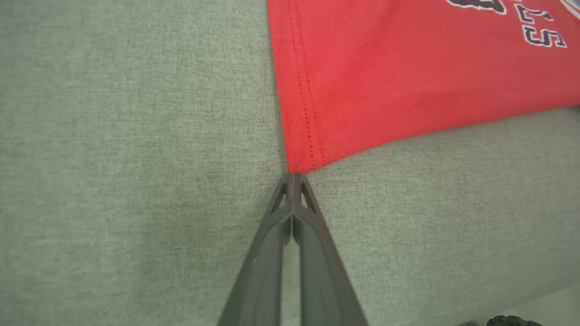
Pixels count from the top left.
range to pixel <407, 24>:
135 mm
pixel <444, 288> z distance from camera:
111 mm
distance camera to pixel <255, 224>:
96 mm
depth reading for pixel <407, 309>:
107 mm
